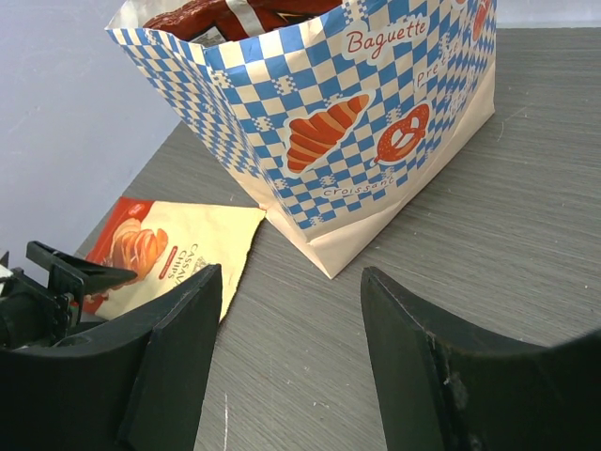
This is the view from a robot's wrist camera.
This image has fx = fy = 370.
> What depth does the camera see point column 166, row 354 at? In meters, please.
0.09 m.
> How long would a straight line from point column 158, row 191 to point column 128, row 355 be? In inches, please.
24 in.
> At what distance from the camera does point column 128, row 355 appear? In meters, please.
0.07 m.
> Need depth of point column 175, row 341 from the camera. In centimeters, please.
9 cm.
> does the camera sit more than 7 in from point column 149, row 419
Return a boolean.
False
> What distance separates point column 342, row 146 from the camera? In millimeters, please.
261 mm.
